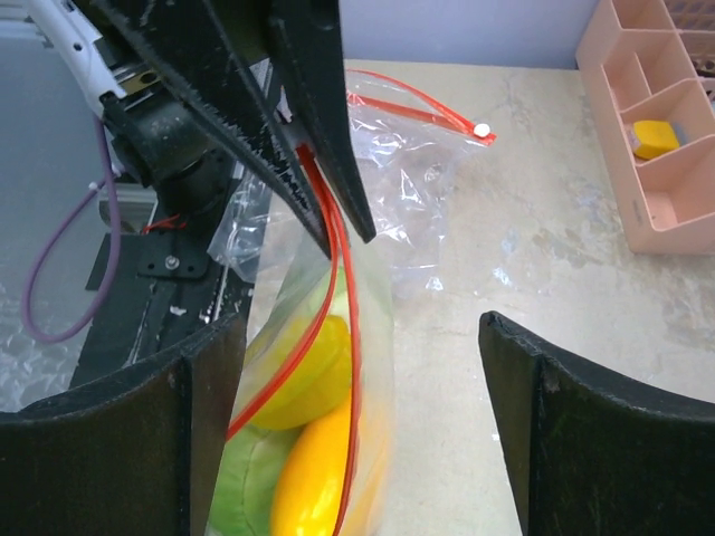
- The surface at (631, 30) is how far from the camera (meters)? Format: JSON
- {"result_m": 0.491}
- Find the real distance, not the image one, between the surface at (536, 443) and the surface at (170, 208). Give it in meters. Format: JSON
- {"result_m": 0.438}
- Please tell me whether the surface at (105, 123) or the surface at (62, 292) is farther from the camera. Format: JSON
- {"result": "surface at (62, 292)"}
- From where the camera stands, is the surface at (152, 190) or the surface at (536, 443) closer? Format: JSON
- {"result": "surface at (536, 443)"}
- Camera distance of the surface at (554, 315) (meters)? Format: JSON
- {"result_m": 0.425}
- So how far away from us is the surface at (170, 208) in this picture (meters)? Format: JSON
- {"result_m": 0.451}
